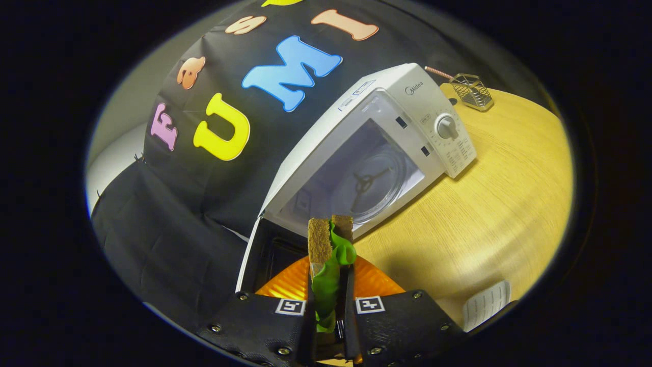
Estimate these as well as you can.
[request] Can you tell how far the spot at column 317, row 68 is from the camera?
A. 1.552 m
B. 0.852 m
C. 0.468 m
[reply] C
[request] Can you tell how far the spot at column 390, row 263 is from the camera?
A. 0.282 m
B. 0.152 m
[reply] A
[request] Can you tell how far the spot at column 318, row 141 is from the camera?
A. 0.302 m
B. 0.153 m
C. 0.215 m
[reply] C
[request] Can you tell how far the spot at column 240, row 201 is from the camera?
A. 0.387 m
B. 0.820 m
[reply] B
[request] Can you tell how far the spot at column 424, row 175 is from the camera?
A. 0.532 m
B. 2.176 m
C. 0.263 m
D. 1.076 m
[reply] C
